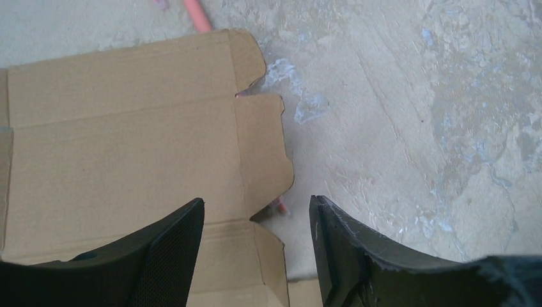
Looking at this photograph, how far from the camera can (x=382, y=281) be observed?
0.06 meters

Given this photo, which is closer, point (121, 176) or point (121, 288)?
point (121, 288)

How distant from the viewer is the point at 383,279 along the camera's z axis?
61 mm

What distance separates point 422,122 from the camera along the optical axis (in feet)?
0.70

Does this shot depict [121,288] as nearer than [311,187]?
Yes

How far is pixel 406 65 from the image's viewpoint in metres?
0.22

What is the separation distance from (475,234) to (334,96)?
14.8 cm

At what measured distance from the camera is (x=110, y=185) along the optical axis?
0.679 feet

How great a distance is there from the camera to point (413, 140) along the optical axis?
212 millimetres

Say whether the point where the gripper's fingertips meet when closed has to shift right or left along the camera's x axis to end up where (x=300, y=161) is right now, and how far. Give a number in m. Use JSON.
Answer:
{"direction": "right", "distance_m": 0.027}

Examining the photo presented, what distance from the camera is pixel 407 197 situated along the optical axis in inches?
8.10

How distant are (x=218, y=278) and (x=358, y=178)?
0.413ft

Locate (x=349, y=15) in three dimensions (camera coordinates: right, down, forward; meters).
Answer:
(0.062, -0.116, 0.226)

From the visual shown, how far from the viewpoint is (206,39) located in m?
0.22

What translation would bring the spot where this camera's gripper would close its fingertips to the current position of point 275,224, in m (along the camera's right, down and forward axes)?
(0.008, 0.027, 0.055)

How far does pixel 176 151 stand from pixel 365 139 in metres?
0.14

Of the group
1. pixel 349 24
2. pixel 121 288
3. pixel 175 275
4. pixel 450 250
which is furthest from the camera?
pixel 349 24

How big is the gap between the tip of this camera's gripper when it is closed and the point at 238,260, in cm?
7.3

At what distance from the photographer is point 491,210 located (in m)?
0.20

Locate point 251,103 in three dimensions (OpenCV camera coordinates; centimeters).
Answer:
(-1.8, -4.0, 21.0)

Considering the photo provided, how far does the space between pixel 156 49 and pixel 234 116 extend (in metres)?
0.09

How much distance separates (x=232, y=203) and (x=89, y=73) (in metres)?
0.16

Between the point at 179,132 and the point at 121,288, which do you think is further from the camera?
the point at 179,132

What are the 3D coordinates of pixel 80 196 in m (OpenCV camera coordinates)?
(-0.147, 0.031, 0.206)

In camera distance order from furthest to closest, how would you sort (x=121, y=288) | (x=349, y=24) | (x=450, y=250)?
(x=349, y=24) → (x=450, y=250) → (x=121, y=288)

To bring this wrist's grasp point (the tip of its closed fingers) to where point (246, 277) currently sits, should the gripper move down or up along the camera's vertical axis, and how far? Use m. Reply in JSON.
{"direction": "down", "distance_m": 0.063}

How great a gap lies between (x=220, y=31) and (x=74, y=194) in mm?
170
